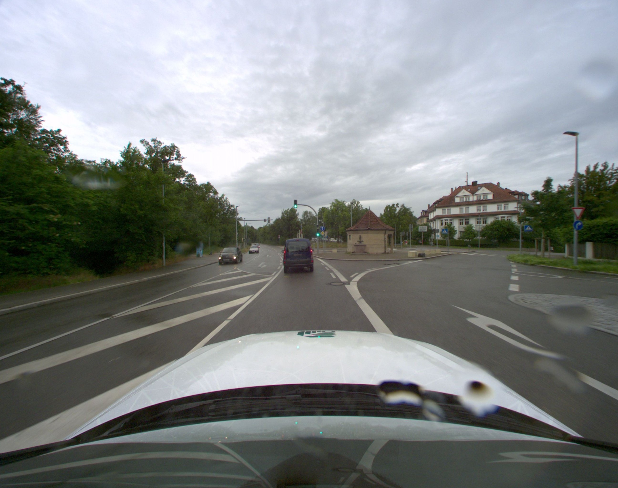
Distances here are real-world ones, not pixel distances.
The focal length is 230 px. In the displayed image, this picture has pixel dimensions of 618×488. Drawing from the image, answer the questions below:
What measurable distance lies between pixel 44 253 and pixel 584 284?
23.2 m

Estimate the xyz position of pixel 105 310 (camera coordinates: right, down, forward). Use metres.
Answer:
(-5.33, 1.71, 5.94)

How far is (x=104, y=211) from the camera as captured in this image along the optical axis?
48.8 ft

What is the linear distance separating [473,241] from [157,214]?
210 ft

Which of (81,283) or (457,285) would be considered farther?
(81,283)

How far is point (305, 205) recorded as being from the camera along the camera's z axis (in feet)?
95.6

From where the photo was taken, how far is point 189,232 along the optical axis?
1497 inches

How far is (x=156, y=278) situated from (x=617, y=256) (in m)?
31.8

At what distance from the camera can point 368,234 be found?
2427cm

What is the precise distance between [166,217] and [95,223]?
12.5 ft

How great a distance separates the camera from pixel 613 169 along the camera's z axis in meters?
22.0

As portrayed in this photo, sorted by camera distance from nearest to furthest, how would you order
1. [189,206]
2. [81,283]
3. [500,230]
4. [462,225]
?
[81,283], [189,206], [500,230], [462,225]

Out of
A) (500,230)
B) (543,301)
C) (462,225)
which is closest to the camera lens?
(543,301)

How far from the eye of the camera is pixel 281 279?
10.0 m

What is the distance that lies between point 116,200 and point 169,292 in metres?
13.0

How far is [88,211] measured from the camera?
1365cm

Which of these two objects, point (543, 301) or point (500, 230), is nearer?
point (543, 301)

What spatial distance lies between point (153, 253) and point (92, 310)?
13.7 m

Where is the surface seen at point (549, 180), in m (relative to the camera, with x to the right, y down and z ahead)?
(18.70, -4.89, 18.33)

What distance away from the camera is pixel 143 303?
6.43m

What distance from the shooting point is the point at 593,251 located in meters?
19.2

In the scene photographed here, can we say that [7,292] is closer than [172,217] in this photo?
Yes

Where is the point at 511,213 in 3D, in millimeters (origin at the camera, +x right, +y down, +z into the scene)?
(47709, -6942, 55702)
